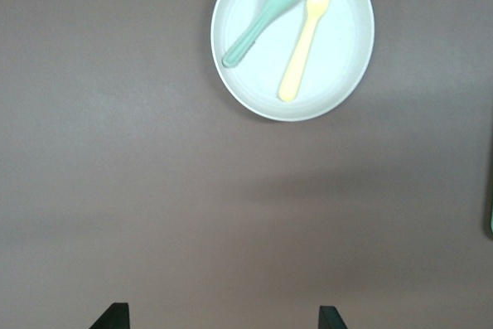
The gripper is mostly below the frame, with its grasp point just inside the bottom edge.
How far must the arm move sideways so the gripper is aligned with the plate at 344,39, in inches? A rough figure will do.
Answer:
right 5
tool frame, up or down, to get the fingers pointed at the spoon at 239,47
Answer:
up
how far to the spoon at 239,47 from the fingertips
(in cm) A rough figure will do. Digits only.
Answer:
35
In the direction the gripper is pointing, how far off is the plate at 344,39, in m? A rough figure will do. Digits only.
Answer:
0.27
